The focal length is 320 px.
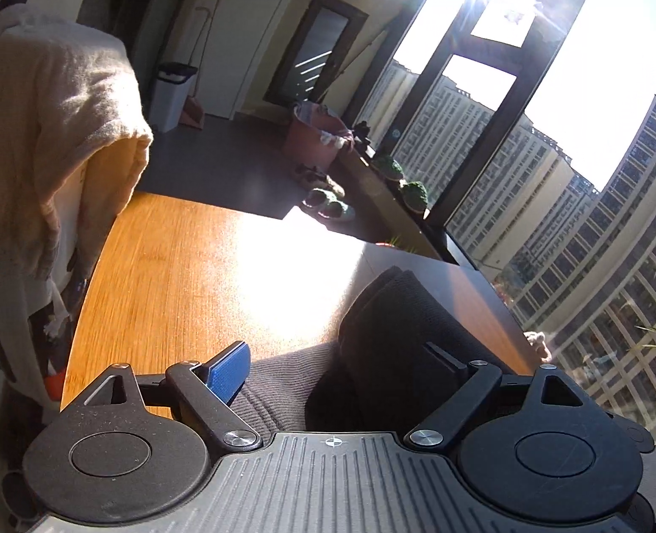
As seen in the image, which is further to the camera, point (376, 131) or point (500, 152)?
point (376, 131)

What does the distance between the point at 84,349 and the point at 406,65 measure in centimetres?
250.6

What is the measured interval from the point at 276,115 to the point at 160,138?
109.1 cm

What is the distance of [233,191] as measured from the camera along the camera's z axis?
145.8 centimetres

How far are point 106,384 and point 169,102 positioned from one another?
190.5cm

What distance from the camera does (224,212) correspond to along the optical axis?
1.041 feet

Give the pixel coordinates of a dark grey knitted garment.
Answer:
(398, 328)

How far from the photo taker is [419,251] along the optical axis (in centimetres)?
147.6

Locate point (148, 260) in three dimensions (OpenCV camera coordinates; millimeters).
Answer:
(-142, -5, 224)

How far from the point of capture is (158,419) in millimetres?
61

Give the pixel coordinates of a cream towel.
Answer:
(60, 130)

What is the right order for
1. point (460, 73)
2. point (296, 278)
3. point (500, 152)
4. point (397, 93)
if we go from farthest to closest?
1. point (397, 93)
2. point (460, 73)
3. point (500, 152)
4. point (296, 278)

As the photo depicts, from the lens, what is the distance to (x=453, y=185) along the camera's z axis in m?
1.41

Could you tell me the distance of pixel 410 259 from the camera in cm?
42.5

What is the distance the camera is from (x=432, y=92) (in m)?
1.69

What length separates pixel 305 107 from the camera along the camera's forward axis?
2.08 metres

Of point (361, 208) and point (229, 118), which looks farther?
point (229, 118)

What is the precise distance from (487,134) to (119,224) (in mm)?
1485

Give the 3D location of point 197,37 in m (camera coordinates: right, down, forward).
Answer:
(-0.905, -1.577, 1.639)

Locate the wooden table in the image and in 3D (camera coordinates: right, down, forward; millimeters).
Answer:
[170,278], at (-120, 9, 222)
